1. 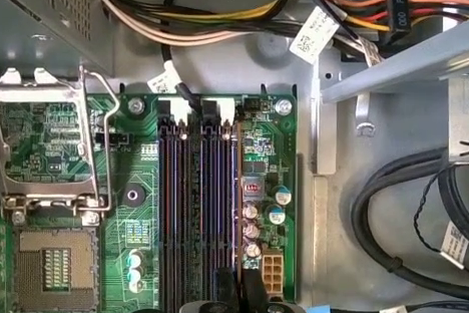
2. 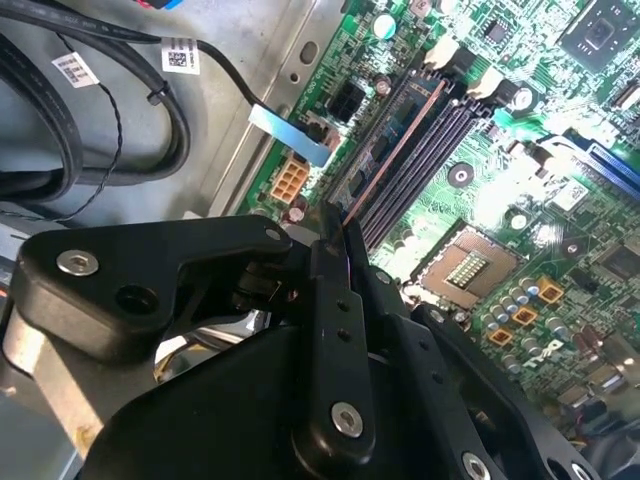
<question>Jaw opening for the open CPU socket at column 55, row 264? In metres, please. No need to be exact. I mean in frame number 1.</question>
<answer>0.04 m.</answer>
